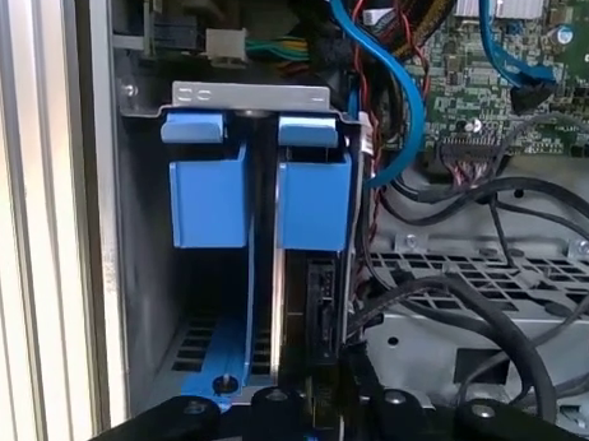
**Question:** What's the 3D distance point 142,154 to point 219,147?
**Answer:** 2.5 centimeters

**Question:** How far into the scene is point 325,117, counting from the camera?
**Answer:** 14.4 centimeters

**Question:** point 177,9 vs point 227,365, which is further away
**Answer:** point 227,365

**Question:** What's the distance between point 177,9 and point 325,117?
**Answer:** 6.5 centimeters

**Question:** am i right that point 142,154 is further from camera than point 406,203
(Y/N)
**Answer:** N

